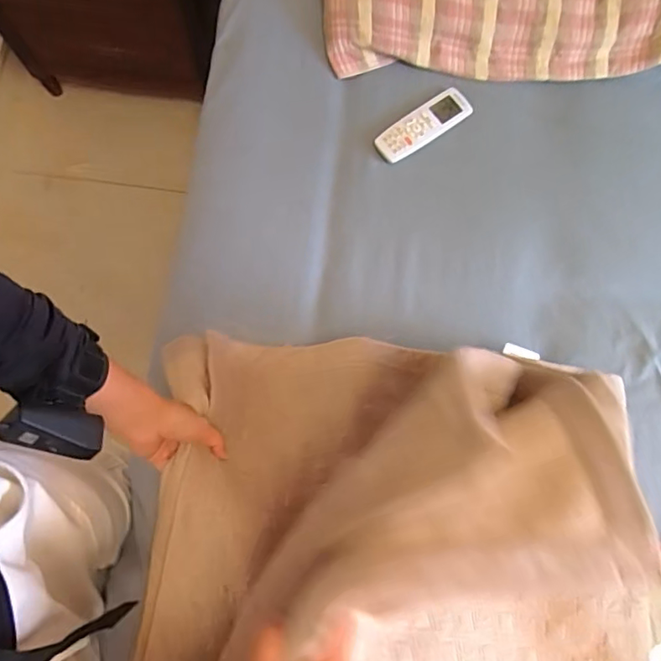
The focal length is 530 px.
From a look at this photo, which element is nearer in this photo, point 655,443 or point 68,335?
point 68,335

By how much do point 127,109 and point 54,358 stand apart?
1205 mm

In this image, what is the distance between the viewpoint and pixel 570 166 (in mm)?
795

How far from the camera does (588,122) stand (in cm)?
80.4

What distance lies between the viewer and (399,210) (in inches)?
30.78

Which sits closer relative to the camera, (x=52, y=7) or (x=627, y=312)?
(x=627, y=312)

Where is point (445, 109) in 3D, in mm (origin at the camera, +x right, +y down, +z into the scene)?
(172, -330, 792)

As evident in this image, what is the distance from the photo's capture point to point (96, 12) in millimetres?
1084

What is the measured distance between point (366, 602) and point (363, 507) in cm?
7.0

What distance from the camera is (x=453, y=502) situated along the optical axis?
0.364 meters

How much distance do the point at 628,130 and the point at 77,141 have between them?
1.247m

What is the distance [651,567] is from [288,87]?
76.2cm

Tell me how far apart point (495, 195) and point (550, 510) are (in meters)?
0.536

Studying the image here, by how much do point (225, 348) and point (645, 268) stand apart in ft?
2.009

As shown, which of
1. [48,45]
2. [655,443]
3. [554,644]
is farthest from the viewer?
[48,45]

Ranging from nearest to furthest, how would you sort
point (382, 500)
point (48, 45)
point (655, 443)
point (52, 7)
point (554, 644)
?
point (382, 500) → point (554, 644) → point (655, 443) → point (52, 7) → point (48, 45)

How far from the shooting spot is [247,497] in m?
0.547

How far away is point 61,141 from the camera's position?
1349 millimetres

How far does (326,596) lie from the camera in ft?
1.120

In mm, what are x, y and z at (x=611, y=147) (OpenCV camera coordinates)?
(425, -277, 802)

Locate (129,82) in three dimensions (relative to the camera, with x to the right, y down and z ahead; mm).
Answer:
(-503, -621, 1328)

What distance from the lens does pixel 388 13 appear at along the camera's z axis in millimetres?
763

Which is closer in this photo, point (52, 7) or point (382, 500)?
point (382, 500)
